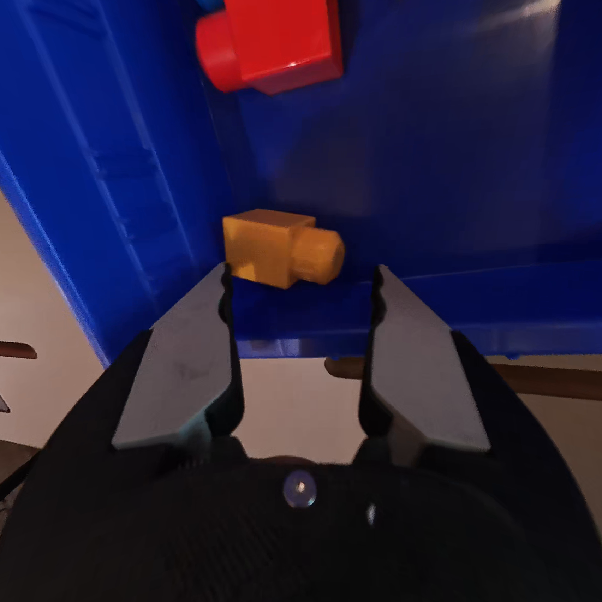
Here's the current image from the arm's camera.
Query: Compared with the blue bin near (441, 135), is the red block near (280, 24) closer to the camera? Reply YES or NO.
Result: YES
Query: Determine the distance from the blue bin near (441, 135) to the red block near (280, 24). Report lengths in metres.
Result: My estimate is 0.081 metres.
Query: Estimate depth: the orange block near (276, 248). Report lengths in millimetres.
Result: Approximately 136 millimetres.
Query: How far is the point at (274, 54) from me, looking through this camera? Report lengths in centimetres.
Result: Around 10.5 centimetres.
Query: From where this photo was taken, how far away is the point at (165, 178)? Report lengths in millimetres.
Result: 123 millimetres, roughly.
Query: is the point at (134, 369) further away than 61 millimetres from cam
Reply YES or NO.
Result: YES
